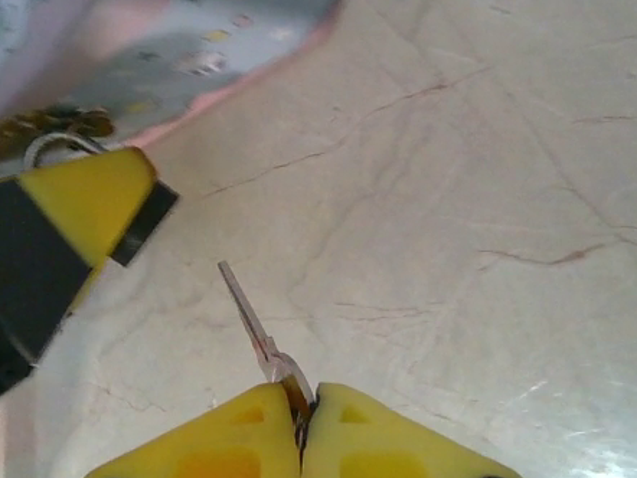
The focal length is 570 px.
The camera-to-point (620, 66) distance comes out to 12.2 centimeters.
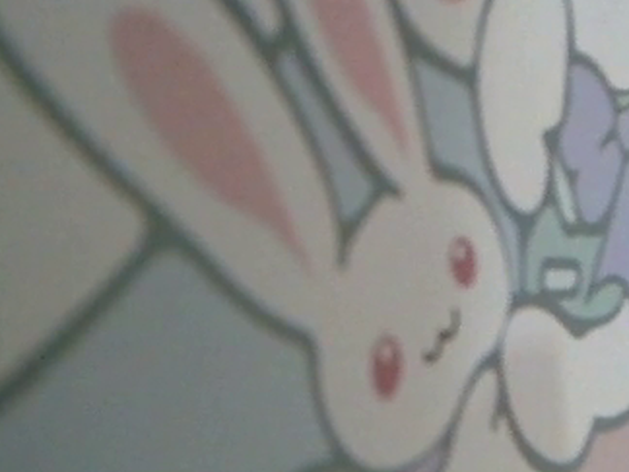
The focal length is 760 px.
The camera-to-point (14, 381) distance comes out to 2.9 centimeters.
